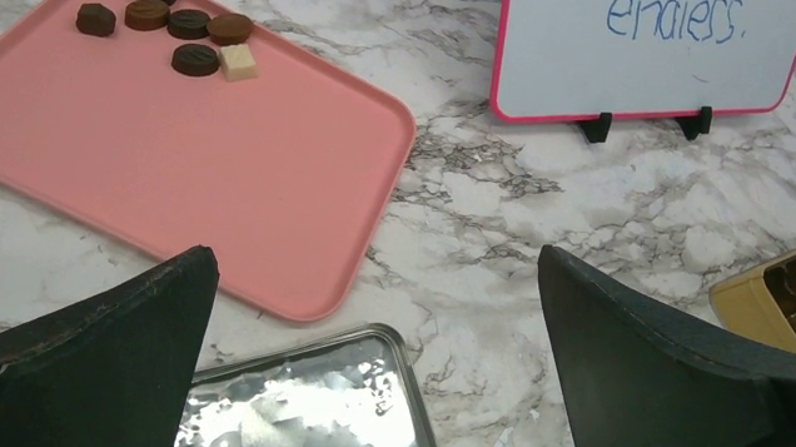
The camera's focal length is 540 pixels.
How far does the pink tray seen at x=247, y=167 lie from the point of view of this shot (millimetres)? 418 mm
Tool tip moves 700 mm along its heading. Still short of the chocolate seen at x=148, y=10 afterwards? no
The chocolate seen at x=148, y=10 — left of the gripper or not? yes
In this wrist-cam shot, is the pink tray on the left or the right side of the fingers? left
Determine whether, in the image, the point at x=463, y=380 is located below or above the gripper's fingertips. below
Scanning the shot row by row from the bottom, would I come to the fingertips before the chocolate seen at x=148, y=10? yes
